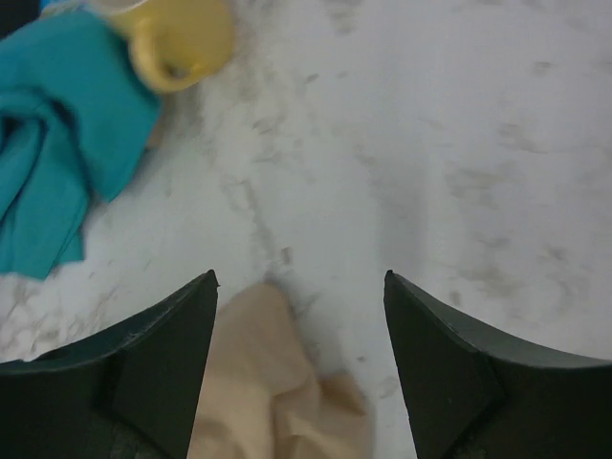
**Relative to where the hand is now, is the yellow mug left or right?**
left

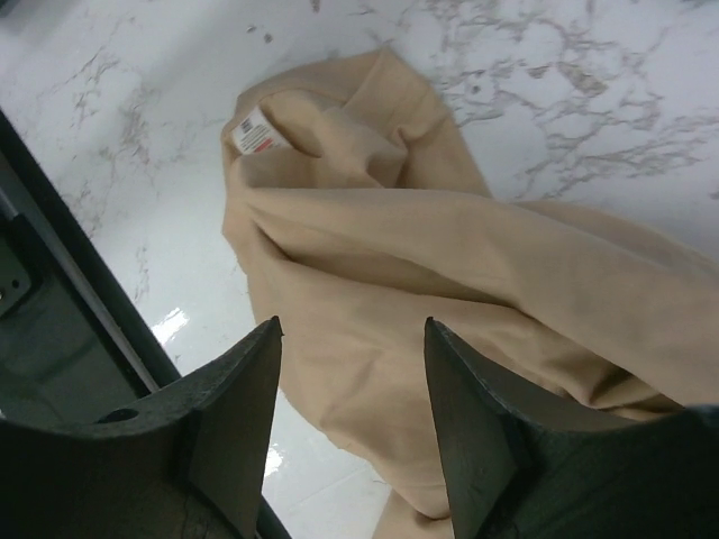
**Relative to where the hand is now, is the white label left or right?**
left

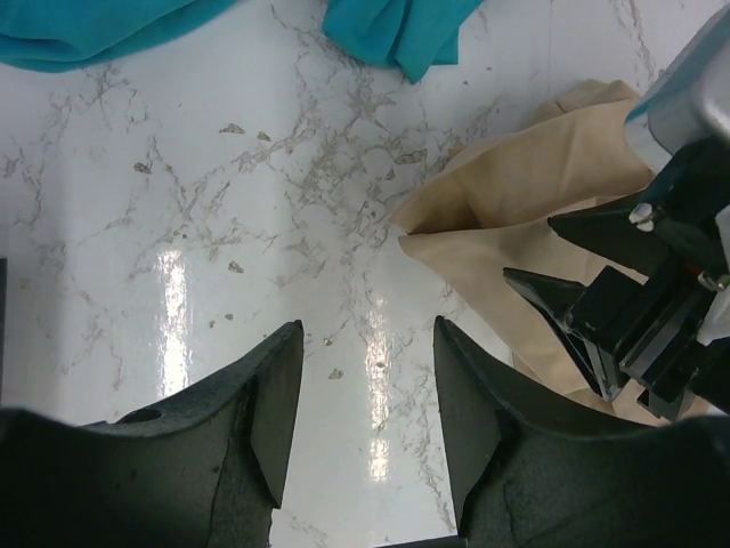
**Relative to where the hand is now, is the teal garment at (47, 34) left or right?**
left

